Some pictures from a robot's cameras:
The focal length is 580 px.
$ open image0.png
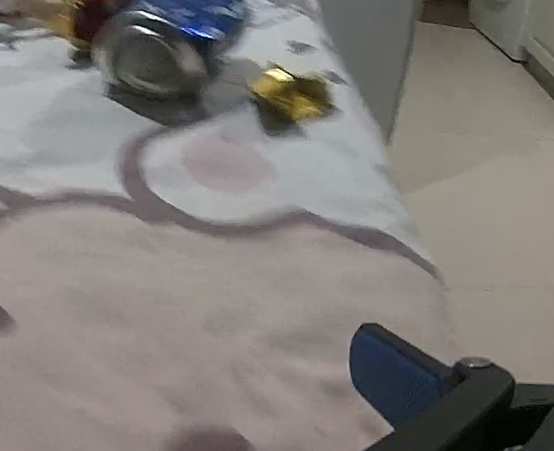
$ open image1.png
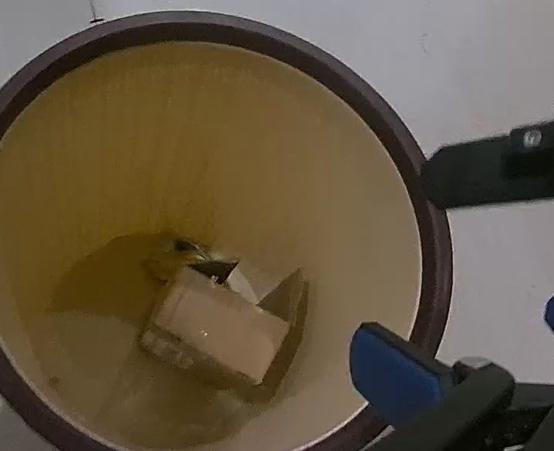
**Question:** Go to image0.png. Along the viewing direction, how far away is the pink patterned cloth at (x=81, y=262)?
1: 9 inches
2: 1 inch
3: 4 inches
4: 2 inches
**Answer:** 1

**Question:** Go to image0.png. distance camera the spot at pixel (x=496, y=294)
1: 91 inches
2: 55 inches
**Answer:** 2

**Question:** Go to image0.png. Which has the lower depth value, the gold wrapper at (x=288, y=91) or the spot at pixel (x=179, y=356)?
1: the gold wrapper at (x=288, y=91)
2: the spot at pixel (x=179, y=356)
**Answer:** 2

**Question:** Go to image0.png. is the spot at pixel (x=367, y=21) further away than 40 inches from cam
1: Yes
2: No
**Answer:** 1

